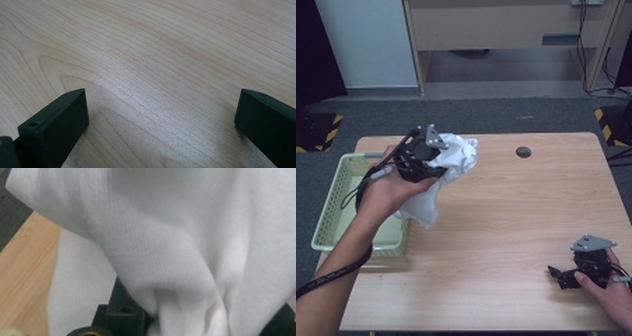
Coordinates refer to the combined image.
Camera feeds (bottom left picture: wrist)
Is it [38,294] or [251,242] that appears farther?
[38,294]

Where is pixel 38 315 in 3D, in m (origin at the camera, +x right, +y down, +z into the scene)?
(-0.133, 0.077, 0.381)

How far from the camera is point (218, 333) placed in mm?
76

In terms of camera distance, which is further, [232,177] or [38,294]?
[38,294]

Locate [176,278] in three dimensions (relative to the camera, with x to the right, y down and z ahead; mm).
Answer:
(7, 7, 77)

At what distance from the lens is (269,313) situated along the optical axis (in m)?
0.076

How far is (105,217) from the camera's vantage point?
0.074m

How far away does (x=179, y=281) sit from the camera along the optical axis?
0.254 ft

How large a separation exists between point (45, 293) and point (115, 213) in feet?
1.124

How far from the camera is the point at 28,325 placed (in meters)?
0.381

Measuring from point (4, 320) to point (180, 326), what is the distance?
0.372 meters

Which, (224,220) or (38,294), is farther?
(38,294)

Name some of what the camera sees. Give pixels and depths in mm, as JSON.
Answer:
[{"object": "cloth", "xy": [209, 204], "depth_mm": 84}]

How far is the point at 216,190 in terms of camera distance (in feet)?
0.274

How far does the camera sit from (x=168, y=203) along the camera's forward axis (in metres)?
0.080

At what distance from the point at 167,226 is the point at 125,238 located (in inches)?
0.44

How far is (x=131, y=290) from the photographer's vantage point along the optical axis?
8.0cm
